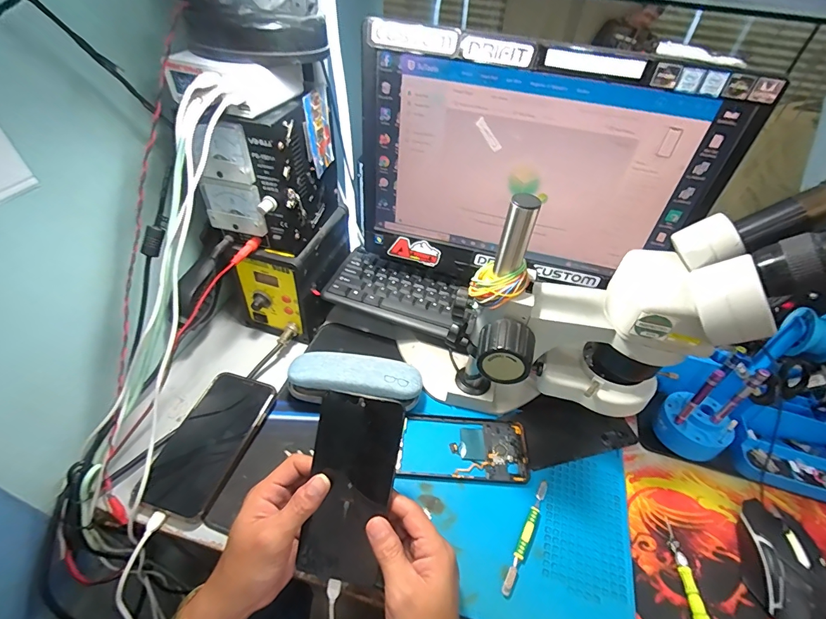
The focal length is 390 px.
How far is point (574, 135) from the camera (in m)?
0.424
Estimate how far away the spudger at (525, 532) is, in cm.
39.8
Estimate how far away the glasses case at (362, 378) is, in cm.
48.0
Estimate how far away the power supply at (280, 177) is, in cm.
45.7
